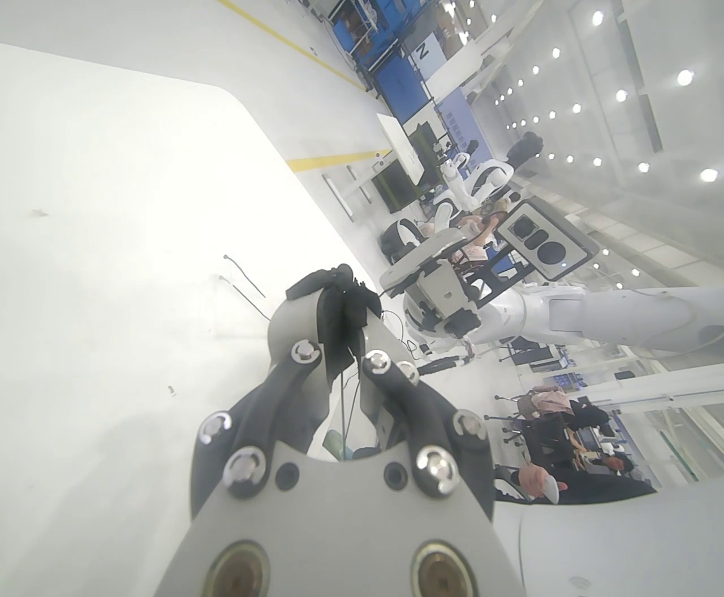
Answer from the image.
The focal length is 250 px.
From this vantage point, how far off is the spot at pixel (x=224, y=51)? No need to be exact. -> Maybe 188 centimetres.
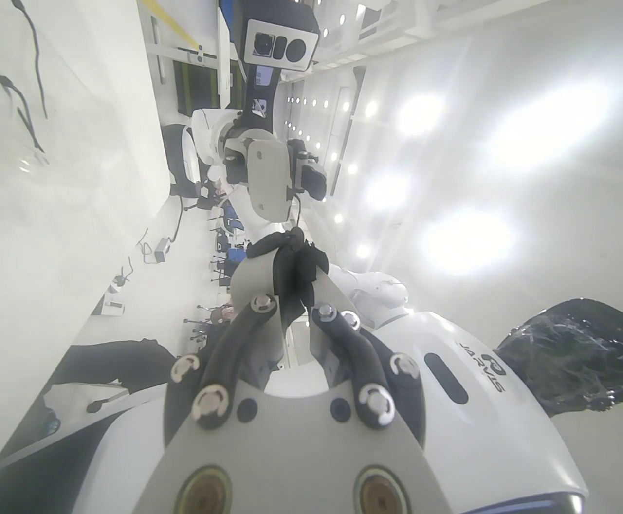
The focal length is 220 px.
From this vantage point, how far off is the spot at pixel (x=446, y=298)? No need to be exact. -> Maybe 420 centimetres.
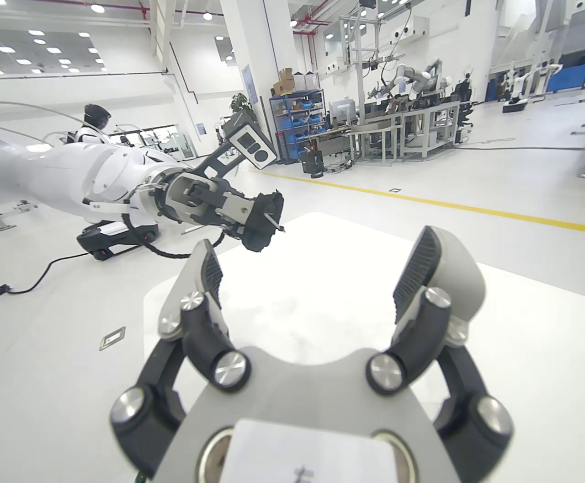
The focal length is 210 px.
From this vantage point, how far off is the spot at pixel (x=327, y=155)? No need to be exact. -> Maybe 425 centimetres.
